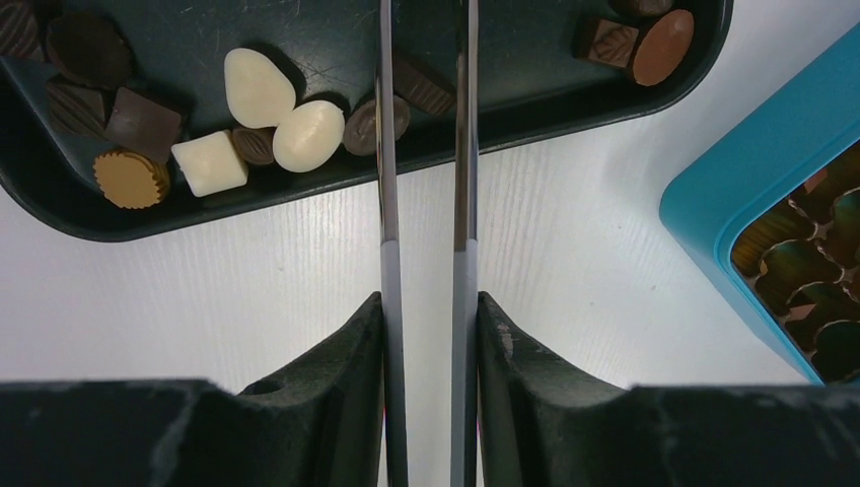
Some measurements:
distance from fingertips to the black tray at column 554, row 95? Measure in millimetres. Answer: approx. 140 millimetres
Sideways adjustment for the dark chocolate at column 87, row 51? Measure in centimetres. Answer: 14.5 centimetres to the left
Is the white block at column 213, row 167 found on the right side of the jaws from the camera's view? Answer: no
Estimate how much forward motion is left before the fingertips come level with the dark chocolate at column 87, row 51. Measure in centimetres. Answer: approx. 10.0 centimetres
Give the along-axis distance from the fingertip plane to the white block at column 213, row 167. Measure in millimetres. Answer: approx. 82 millimetres
